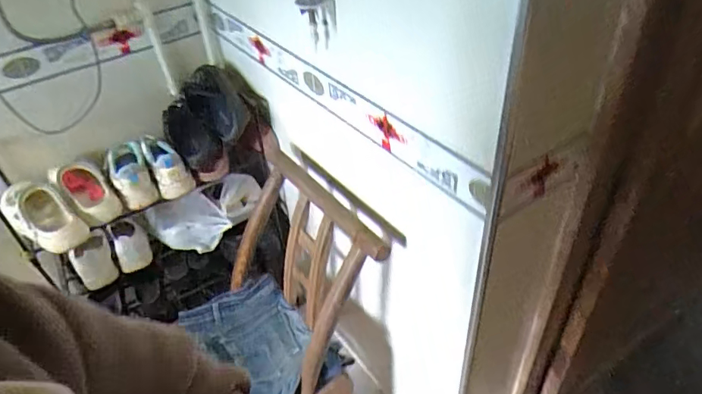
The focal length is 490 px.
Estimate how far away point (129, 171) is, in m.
1.139
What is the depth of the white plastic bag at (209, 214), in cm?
128.6
